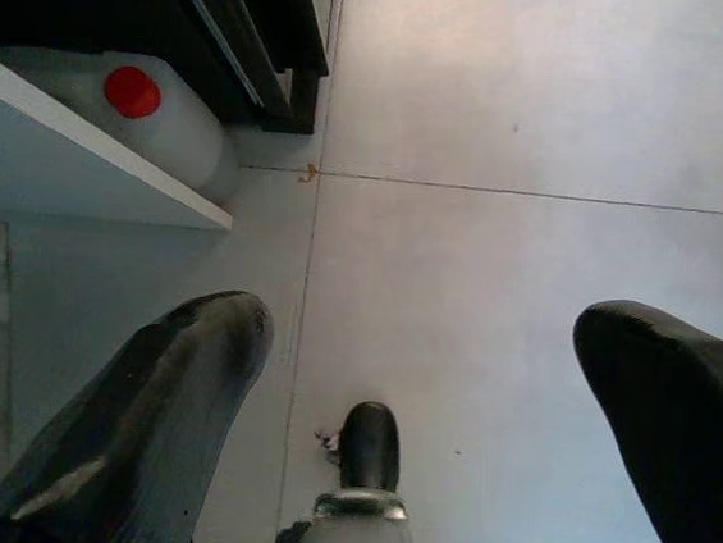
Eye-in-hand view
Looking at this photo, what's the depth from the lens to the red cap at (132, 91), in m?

0.46

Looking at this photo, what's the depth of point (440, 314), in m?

0.66

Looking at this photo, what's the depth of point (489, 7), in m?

0.70

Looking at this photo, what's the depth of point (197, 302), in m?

0.09

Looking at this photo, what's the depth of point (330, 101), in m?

0.69

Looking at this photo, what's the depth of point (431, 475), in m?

0.65

